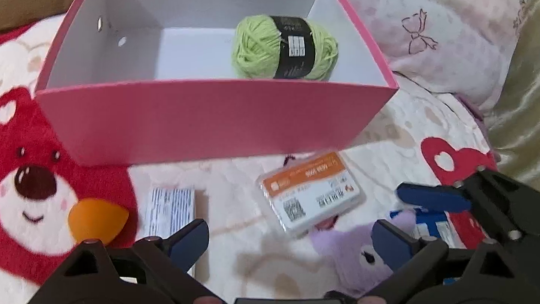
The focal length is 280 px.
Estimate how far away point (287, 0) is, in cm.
33.4
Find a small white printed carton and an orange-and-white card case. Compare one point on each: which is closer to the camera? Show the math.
Small white printed carton: at (170, 211), depth ≈ 21.1 cm
Orange-and-white card case: at (309, 199), depth ≈ 24.8 cm
Compare the depths: 21.1 < 24.8
Closer to the camera: small white printed carton
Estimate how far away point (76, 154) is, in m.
0.191
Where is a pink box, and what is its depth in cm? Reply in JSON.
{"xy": [217, 121], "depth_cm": 21.0}
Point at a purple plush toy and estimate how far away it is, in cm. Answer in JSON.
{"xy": [345, 256], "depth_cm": 23.5}
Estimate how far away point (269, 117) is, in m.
0.223
